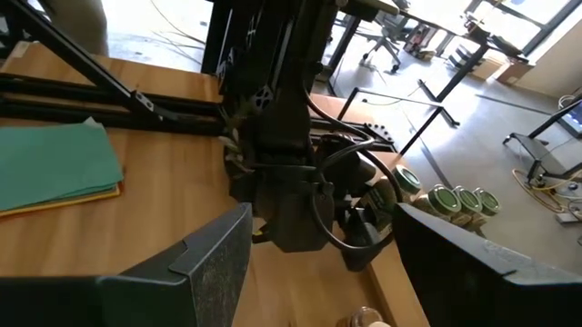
What's the depth to the point at (269, 148) in centimeters? Roughly is fine. -> 31
Guess how far the point at (525, 57) is from the lens. (Unit: centimeters) Roughly is fine. -> 240
Give me the range from the camera to the point at (278, 105). (Unit: centimeters) Roughly is fine. -> 30
How far away from the viewer does the point at (64, 240) sit in centimeters? Roughly is fine. -> 34
Under 200 centimetres from the camera, the point at (390, 23)? Return a boolean. -> false
From the point at (390, 23), how far is the point at (278, 105) in centimeters? Roughly is fine. -> 310
